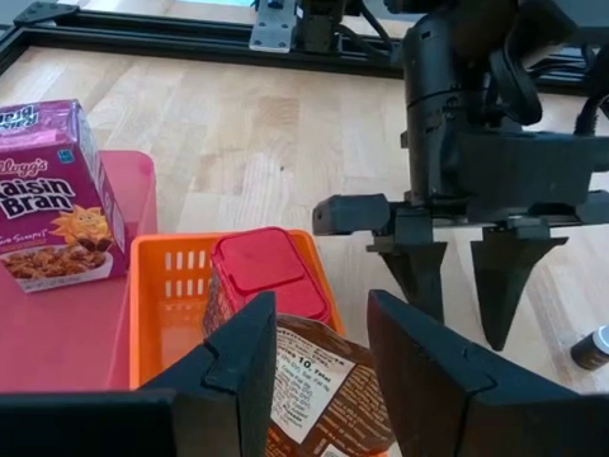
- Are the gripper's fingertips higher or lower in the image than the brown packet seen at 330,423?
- higher
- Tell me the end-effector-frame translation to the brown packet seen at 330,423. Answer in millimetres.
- right 11 millimetres, down 82 millimetres and forward 42 millimetres
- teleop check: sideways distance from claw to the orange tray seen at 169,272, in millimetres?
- left 84 millimetres
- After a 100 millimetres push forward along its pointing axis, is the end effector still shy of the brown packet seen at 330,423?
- no
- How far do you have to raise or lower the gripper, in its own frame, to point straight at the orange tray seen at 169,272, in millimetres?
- down 61 millimetres
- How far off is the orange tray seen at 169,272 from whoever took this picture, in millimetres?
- 270 millimetres
